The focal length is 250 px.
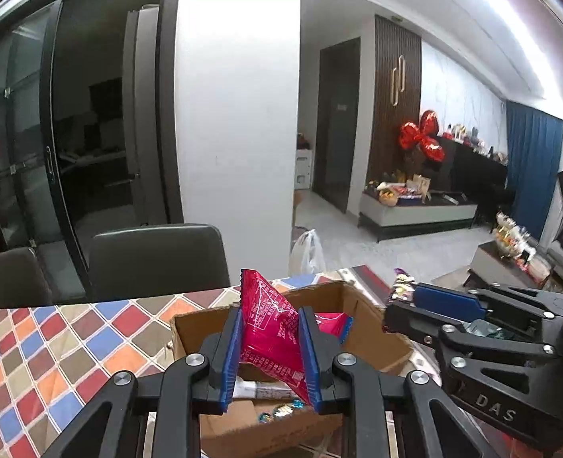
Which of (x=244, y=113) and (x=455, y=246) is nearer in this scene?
(x=244, y=113)

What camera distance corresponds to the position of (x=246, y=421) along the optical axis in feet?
0.808

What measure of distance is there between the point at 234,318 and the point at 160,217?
4.451 ft

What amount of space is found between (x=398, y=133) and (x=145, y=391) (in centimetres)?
269.4

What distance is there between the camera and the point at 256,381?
0.307 m

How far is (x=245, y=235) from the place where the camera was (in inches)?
53.30

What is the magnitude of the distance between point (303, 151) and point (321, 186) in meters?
0.558

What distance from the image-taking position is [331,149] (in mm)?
3060

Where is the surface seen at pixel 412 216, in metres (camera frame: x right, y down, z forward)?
(1.320, -0.147, 2.228)

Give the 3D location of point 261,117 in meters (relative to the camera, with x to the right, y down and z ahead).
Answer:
(-0.088, -0.542, 1.096)

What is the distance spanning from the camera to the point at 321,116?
307.0 centimetres

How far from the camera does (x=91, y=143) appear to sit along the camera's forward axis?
240.6 cm

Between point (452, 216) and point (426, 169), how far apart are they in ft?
2.226

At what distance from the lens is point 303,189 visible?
3604 mm

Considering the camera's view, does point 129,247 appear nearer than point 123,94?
Yes

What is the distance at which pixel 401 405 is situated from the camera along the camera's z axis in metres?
0.057

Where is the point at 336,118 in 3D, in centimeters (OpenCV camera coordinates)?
(69.3, -139.9, 282.7)

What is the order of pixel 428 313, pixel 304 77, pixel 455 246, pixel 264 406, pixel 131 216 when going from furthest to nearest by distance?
pixel 304 77, pixel 131 216, pixel 455 246, pixel 264 406, pixel 428 313

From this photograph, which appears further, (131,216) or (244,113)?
(131,216)

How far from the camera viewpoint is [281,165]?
4.076 ft

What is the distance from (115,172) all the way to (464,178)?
4632 millimetres

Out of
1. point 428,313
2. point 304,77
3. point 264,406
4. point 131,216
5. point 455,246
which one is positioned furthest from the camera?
point 304,77

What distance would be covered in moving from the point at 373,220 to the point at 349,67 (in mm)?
1741
